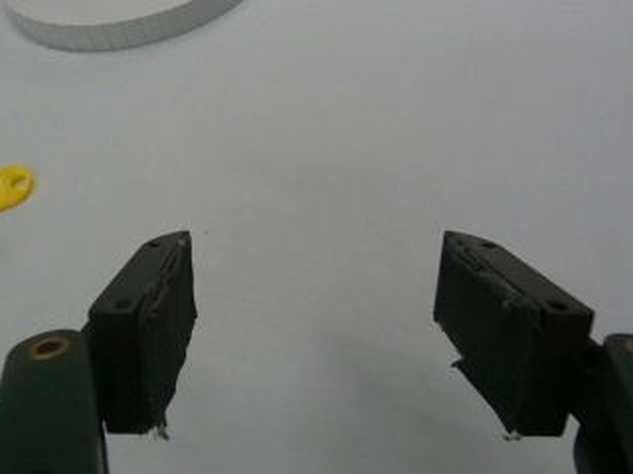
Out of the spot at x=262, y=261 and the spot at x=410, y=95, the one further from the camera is the spot at x=410, y=95.
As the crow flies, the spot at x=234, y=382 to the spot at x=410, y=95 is 15 centimetres.
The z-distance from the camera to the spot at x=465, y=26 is 23 centimetres.
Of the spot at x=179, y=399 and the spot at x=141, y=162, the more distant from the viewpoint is the spot at x=141, y=162.
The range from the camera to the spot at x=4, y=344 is 14 centimetres.
